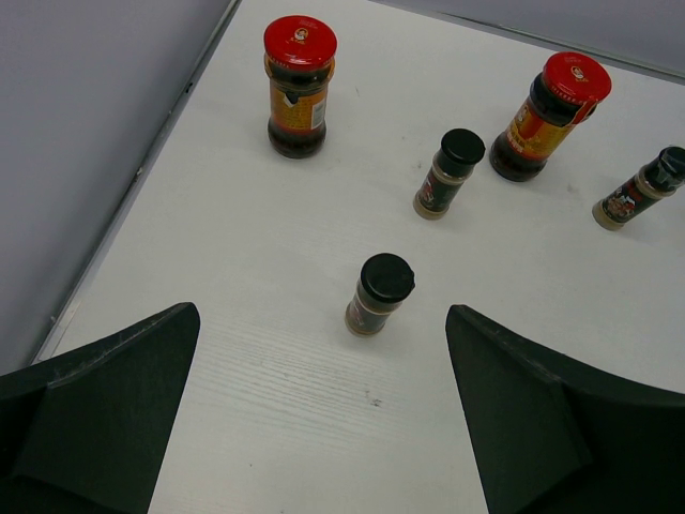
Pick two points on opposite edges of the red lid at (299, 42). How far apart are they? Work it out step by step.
Physical size ≈ 6.4 cm
Edge pixels: (264, 42), (336, 42)
Size in pixels = 336 - 264 = 72 px
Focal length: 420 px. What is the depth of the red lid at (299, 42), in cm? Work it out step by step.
Distance = focal length * physical size / size in pixels = 420 * 6.4 / 72 = 37.3 cm
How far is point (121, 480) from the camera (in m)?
0.097
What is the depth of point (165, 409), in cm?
12.2
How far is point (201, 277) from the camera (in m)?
0.409
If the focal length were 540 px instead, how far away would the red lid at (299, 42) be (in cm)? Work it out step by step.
Distance = focal length * physical size / size in pixels = 540 * 6.4 / 72 = 48.0 cm
